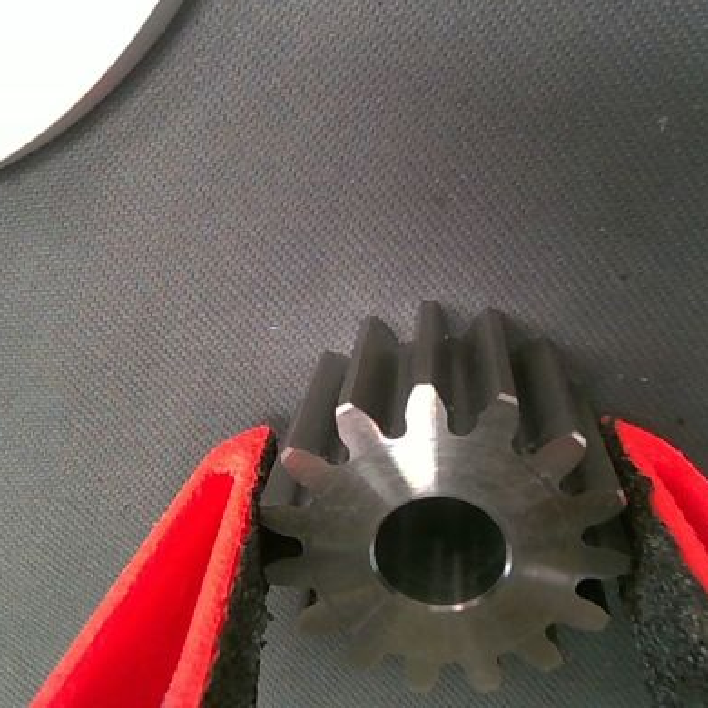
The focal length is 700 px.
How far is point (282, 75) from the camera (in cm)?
8.7
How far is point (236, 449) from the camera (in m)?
0.092
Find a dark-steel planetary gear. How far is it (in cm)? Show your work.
Position in the image: (443, 481)
Edge pixels: (289, 427), (623, 573)
Apparent size = √((623 - 289)² + (573 - 427)²) = 365 px
Actual size ≈ 4.1 cm
Depth = focal length × actual size / apparent size = 700 × 4.1 / 365 = 7.9 cm
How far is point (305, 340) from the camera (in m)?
0.097
